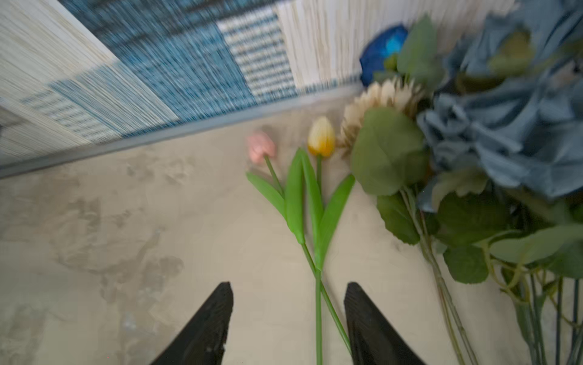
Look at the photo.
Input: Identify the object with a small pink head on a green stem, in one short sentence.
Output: It is an artificial pink tulip.
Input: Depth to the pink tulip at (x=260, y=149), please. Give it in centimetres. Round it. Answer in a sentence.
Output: It's roughly 27 cm from the lens.
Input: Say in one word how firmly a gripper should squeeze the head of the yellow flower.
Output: gently
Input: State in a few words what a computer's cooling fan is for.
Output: preventing overheating
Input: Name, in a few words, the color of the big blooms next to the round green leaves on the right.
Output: dusty blue
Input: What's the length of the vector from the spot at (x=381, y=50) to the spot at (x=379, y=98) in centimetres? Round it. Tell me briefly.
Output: Around 9 cm.
